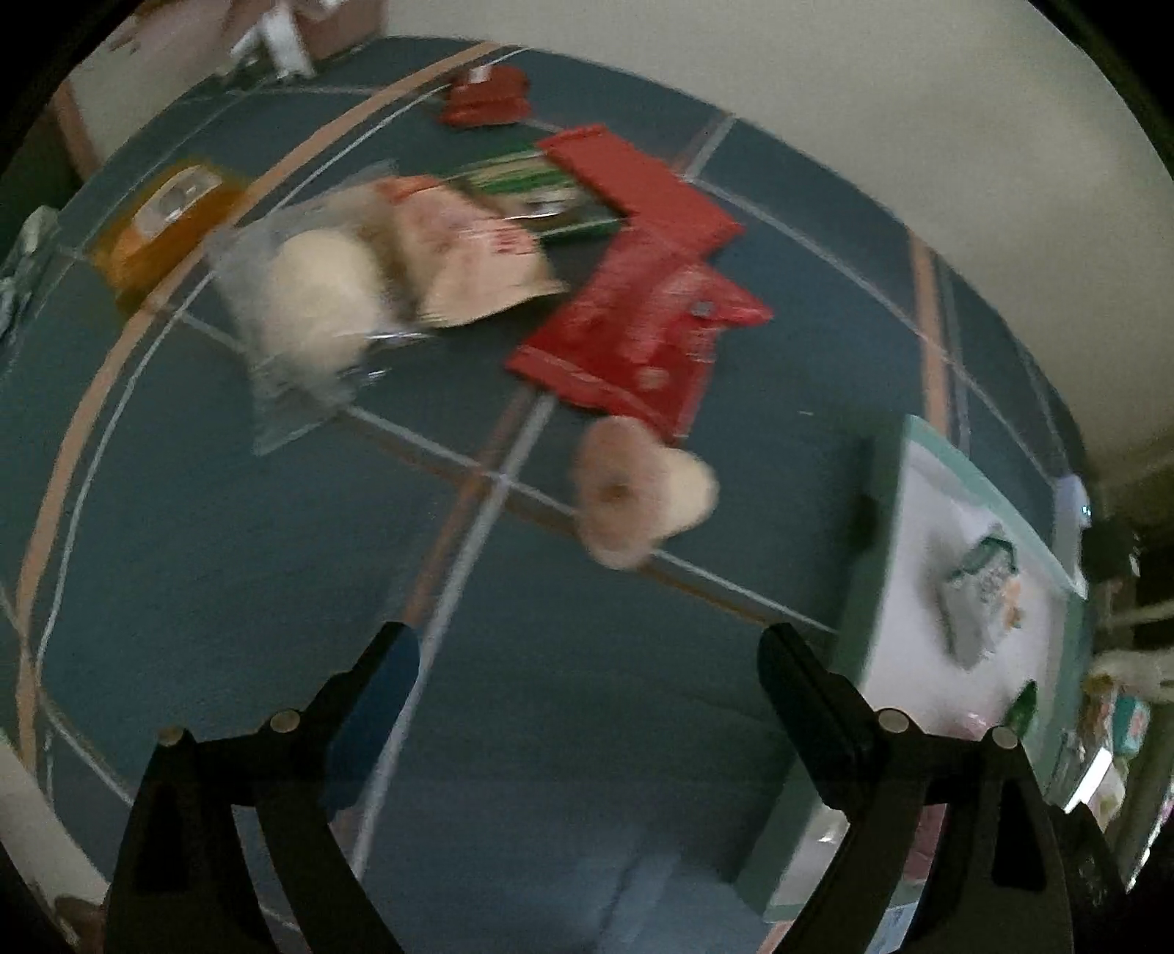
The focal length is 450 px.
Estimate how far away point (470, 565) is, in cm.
14.6
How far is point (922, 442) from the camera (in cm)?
17.4
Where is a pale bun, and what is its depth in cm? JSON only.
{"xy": [316, 309], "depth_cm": 11.6}
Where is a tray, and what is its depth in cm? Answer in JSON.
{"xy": [881, 514], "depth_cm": 16.4}
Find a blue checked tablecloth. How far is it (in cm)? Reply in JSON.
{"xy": [221, 551], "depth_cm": 12.7}
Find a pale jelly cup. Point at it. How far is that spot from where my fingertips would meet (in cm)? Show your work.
Where the fingertips would meet: pixel (584, 619), depth: about 13.1 cm
Pale jelly cup: pixel (639, 500), depth: about 12.8 cm
Forward = object depth - fingertip depth = 12.8 - 13.1 = -0.3 cm
Right of the fingertips: about 1.6 cm
Down from the fingertips: about -3.5 cm
Distance = sqrt(forward^2 + right^2 + down^2) = sqrt((-0.3)^2 + 1.6^2 + (-3.5)^2) = 3.9 cm
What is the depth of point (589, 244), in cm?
19.0
